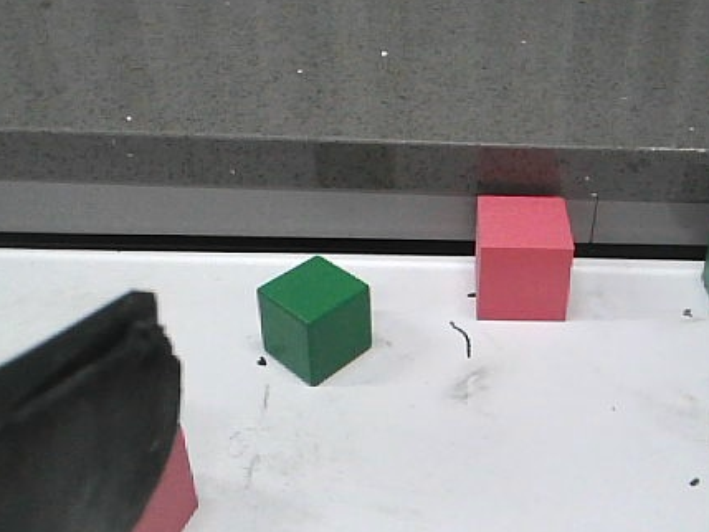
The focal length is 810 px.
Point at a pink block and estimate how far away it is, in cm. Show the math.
Position in the image: (524, 243)
Opposite edges: (524, 197), (524, 319)
Apparent span = 319 − 197 = 122 px
Real span ≈ 8.1 cm
Depth = focal length × real span / apparent span = 810 × 8.1 / 122 = 53.8 cm
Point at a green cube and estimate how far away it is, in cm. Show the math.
Position in the image: (314, 309)
Opposite edges: (266, 351), (364, 283)
Apparent span = √((364 − 266)² + (351 − 283)²) = 119 px
Real span ≈ 7.4 cm
Depth = focal length × real span / apparent span = 810 × 7.4 / 119 = 50.4 cm
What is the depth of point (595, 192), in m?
0.562
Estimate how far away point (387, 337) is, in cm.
51.2
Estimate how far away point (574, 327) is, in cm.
52.8
